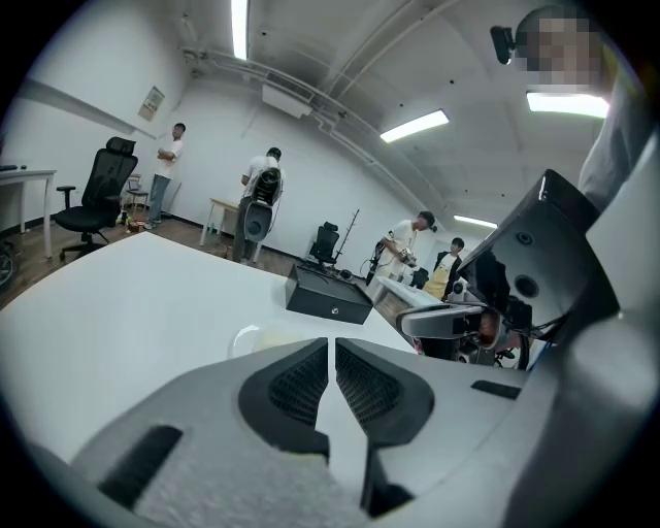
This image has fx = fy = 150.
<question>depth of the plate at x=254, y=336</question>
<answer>0.24 metres</answer>
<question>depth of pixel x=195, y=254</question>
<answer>0.38 metres</answer>
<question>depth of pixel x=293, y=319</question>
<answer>0.34 metres</answer>
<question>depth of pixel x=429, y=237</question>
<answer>4.86 metres</answer>
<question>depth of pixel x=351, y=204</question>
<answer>3.56 metres</answer>
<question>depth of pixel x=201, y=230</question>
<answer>2.46 metres</answer>
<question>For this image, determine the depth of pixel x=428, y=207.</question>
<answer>4.04 metres</answer>
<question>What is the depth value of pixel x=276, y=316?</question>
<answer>0.32 metres</answer>
